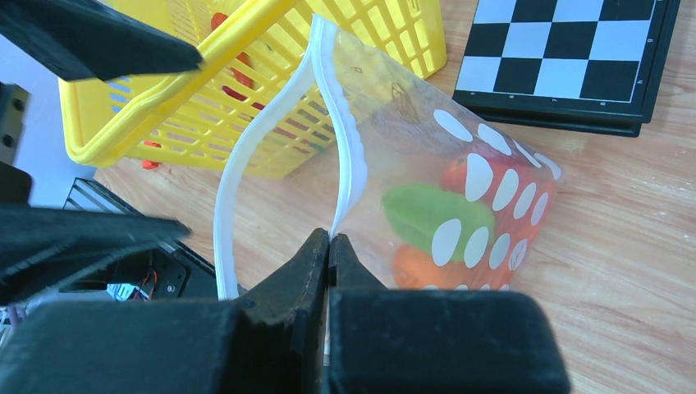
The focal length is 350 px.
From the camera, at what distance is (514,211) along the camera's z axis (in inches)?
9.93

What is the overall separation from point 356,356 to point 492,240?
0.234 m

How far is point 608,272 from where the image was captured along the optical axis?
0.972ft

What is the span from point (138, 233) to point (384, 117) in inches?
4.59

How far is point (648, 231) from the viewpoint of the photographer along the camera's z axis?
289mm

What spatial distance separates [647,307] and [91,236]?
14.86 inches

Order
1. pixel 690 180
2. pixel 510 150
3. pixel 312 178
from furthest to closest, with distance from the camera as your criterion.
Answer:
pixel 312 178 → pixel 690 180 → pixel 510 150

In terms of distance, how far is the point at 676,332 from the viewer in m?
0.271

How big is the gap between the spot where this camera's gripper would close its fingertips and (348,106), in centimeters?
5.8

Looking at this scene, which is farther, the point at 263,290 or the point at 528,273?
the point at 528,273

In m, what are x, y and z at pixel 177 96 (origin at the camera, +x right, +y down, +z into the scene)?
(-0.112, -0.066, 0.236)

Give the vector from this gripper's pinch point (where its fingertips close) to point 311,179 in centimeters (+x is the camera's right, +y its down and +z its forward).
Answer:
(-3.6, -3.8, 30.3)

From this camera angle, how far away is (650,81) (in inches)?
10.92

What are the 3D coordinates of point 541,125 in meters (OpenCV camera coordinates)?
(0.191, -0.067, 0.340)

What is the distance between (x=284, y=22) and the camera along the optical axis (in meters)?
0.220

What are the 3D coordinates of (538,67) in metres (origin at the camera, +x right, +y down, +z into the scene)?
(0.177, -0.116, 0.318)

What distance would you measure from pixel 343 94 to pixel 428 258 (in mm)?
98

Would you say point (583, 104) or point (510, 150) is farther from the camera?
point (583, 104)

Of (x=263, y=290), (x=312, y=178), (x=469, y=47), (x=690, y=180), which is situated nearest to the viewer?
(x=263, y=290)

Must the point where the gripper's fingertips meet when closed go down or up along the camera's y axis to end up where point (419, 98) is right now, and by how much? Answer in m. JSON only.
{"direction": "up", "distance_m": 0.073}

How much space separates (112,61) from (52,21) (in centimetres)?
2.6

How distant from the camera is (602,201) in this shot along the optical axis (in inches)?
12.11

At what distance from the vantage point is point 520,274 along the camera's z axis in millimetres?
326

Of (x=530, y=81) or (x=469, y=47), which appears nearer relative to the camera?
(x=530, y=81)

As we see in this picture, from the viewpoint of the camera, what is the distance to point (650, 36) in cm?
28.3

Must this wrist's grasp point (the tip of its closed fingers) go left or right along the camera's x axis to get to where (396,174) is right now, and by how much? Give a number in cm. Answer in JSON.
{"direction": "right", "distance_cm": 3.0}

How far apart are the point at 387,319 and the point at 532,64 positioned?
35.9 centimetres
